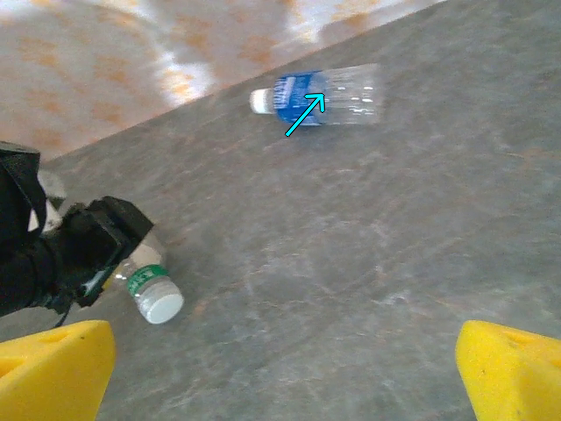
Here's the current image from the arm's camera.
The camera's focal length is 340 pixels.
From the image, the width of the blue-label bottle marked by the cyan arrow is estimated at 6.0 centimeters.
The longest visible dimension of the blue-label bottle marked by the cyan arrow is 16.5 centimeters.
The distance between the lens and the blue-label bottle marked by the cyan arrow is 38.3 centimeters.
